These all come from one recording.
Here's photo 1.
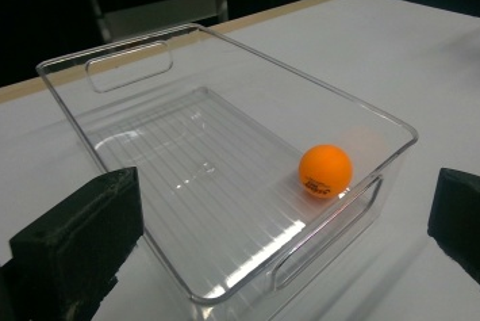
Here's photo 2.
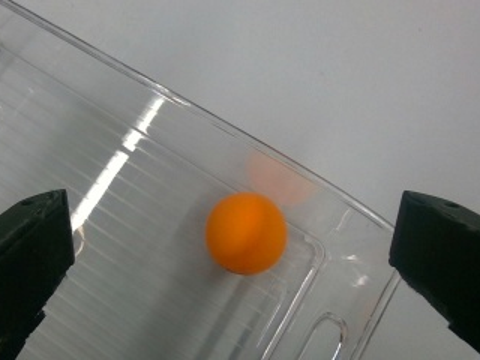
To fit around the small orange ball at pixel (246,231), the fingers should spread 3.9 centimeters.
